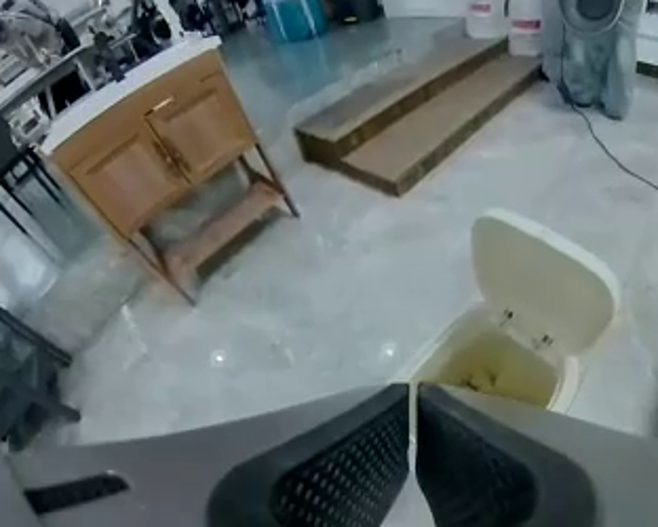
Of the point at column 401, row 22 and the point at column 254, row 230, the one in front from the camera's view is the point at column 254, row 230.
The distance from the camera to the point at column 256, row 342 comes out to 1.1 m.
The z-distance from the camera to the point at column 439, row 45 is 1.8 m.
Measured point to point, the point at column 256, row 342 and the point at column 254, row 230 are 0.6 m apart.
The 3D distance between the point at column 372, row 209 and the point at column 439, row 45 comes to 1.5 m.
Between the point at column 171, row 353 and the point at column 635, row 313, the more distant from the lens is the point at column 171, row 353.
